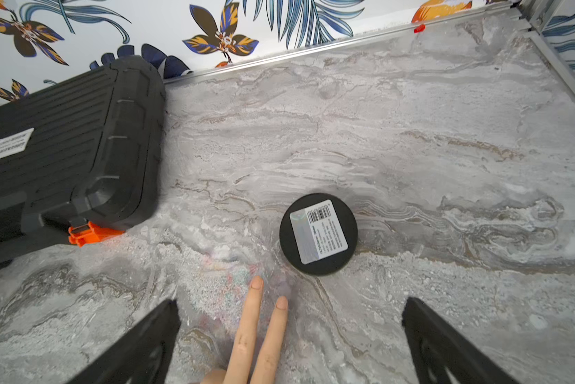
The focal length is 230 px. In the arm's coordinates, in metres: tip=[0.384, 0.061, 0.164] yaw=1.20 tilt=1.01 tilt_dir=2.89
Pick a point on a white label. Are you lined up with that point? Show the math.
White label: at (315, 224)
Where the gripper would land if it went straight down: (325, 322)
Offset right in the picture: about -0.003 m
Offset up in the picture: about 0.087 m
Picture right, in the arm's axes = (cos(yaw), sin(yaw)) = (cos(1.20), sin(1.20)) = (0.362, 0.932)
Picture up, in the arm's axes = (-sin(yaw), cos(yaw)) = (-0.932, 0.362)
Move = offset right * picture right + offset up * picture up = -0.003 * (0.362, 0.932) + 0.087 * (-0.932, 0.362) = (-0.082, 0.029) m
Target = tip + move = (0.384, 0.061) + (-0.082, 0.029) = (0.302, 0.090) m
Length of the move = sqrt((-0.082)^2 + 0.029^2) = 0.087 m
Lined up (within 0.02 m)? 0.087 >= 0.02, so no
